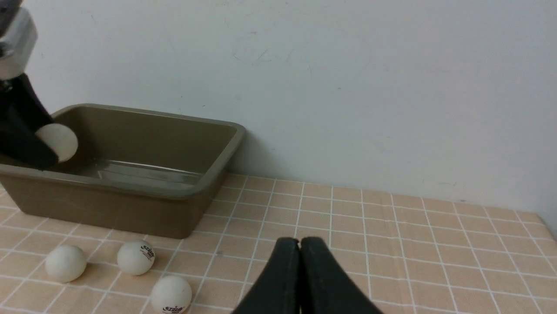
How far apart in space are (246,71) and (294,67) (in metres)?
0.07

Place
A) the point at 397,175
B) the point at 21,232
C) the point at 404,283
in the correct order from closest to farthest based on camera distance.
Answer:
the point at 404,283 → the point at 21,232 → the point at 397,175

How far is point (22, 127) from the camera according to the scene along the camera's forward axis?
1.157 feet

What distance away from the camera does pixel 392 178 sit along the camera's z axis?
646mm

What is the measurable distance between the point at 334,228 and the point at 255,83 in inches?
9.77

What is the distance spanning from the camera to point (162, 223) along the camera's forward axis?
0.50 m

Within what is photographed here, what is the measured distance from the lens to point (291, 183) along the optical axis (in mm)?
668

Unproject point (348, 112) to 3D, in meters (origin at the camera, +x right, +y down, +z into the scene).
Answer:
(0.094, -0.078, 0.601)

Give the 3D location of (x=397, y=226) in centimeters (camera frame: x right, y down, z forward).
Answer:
(16.0, 9.1, 57.5)

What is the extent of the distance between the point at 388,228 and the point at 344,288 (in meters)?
0.51

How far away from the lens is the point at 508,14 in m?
0.50

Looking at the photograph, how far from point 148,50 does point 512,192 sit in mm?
606

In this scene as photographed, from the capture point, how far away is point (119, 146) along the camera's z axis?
677mm

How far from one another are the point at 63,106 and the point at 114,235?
0.980ft

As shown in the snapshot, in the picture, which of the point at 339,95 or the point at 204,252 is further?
the point at 339,95

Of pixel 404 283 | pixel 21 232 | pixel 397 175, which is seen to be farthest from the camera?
pixel 397 175

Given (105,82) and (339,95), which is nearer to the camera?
(339,95)

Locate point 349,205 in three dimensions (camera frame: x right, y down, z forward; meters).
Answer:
(0.099, 0.064, 0.619)

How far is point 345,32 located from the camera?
543mm

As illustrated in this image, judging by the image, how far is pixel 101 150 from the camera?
2.244ft

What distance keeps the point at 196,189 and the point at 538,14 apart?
473 millimetres

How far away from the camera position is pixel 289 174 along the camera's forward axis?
67.6 centimetres
